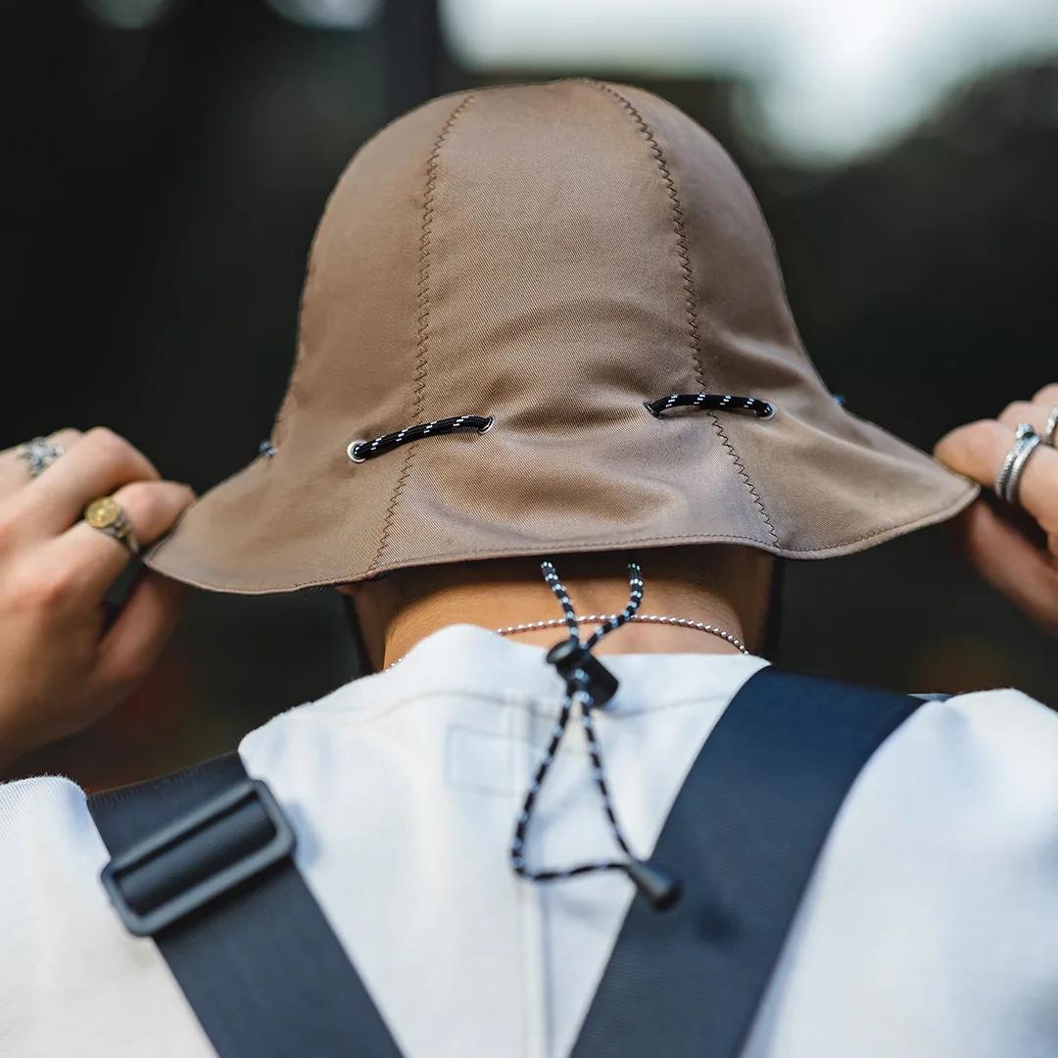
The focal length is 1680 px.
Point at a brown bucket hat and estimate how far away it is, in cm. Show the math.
Location: (548, 366)
Opposite edges: (294, 379), (974, 487)
Span in the image = √((974 - 294)² + (487 - 379)²) = 689 px
Real span ≈ 26.1 cm
Distance = focal length · real span / span in the image = 1680 · 26.1 / 689 = 63.6 cm
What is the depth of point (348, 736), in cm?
55.6
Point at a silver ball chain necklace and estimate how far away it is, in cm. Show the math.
Location: (613, 617)
Opposite edges: (385, 668), (731, 633)
Span in the image = √((731 - 385)² + (668 - 633)²) = 348 px
Real span ≈ 12.4 cm
Distance = focal length · real span / span in the image = 1680 · 12.4 / 348 = 59.9 cm
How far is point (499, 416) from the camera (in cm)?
61.9
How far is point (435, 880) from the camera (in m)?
0.517
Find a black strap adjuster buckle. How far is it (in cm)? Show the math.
Location: (198, 857)
Opposite edges: (116, 908), (280, 808)
Span in the image = √((280 - 116)² + (908 - 808)²) = 192 px
Real span ≈ 5.9 cm
Distance = focal length · real span / span in the image = 1680 · 5.9 / 192 = 51.6 cm
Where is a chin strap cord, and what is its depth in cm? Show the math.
Location: (591, 697)
Opposite edges: (550, 560), (597, 869)
Span in the image = √((597 - 550)² + (869 - 560)²) = 313 px
Real span ≈ 9.9 cm
Distance = focal length · real span / span in the image = 1680 · 9.9 / 313 = 53.1 cm
